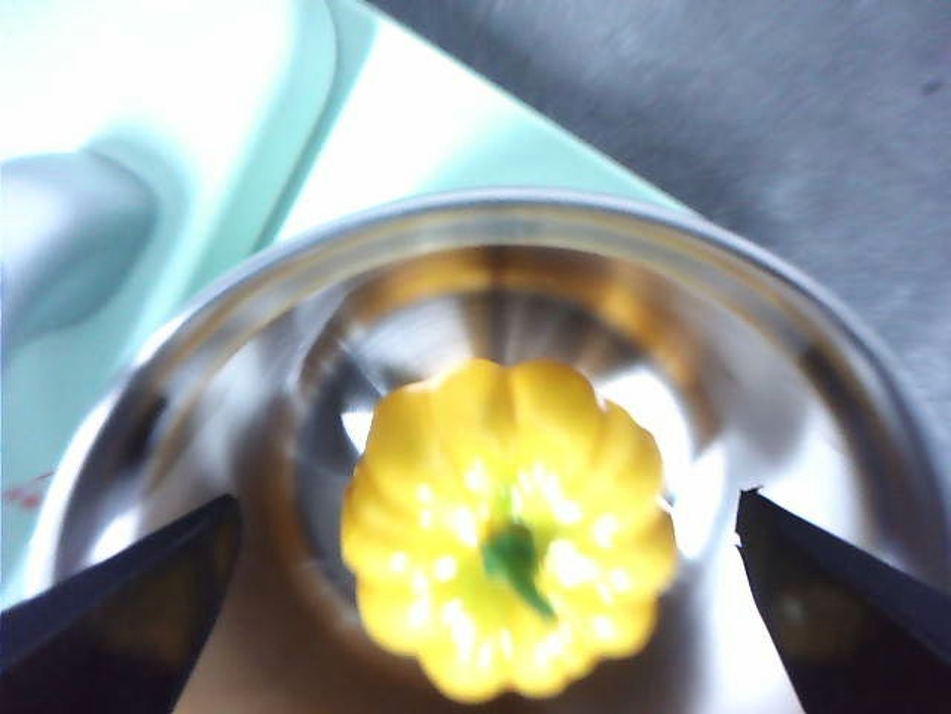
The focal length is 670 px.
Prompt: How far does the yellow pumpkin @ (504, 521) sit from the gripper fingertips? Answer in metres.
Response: 0.018 metres

